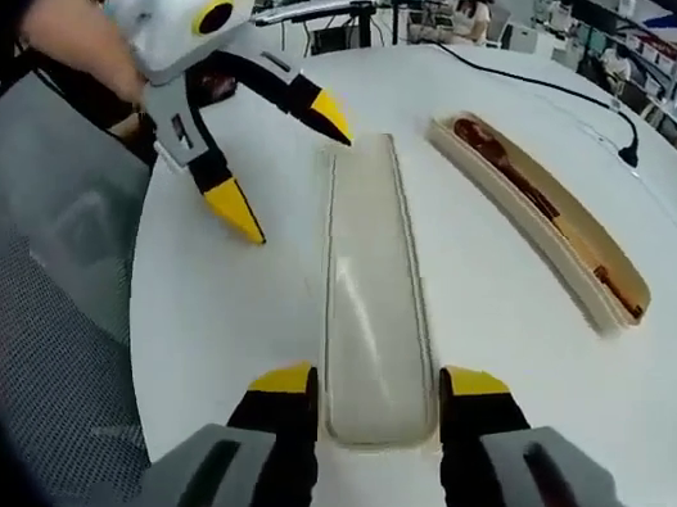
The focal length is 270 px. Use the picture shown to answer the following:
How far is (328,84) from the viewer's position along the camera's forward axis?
0.342 m

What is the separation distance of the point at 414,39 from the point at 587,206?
2150 millimetres

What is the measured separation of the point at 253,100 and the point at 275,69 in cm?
22.1

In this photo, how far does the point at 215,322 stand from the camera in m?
0.147

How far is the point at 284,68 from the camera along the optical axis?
0.522 feet

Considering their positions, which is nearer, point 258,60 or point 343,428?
point 343,428

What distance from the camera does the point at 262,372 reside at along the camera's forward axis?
12.8cm

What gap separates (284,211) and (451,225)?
116 mm

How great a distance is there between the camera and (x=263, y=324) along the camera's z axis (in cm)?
14.3

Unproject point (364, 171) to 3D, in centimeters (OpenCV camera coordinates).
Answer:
(2.0, -6.5, 20.8)

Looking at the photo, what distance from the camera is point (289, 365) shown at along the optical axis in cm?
12.9

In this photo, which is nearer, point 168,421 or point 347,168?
point 168,421

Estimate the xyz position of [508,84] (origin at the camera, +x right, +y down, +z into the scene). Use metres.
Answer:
(0.284, -0.298, 0.335)

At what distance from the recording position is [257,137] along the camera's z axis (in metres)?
0.265

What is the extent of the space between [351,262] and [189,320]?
0.357ft

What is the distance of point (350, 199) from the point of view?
0.191 metres

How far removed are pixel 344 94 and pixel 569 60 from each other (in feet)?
14.506

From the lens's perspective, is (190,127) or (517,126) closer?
(190,127)

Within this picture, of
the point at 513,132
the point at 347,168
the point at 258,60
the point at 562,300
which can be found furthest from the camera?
the point at 513,132

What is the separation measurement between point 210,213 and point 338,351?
0.491 feet

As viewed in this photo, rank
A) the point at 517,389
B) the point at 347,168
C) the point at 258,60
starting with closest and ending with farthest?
the point at 517,389 → the point at 258,60 → the point at 347,168

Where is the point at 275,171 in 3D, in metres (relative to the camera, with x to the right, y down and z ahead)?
(-0.055, -0.070, 0.223)

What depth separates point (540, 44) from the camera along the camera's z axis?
1.853 metres
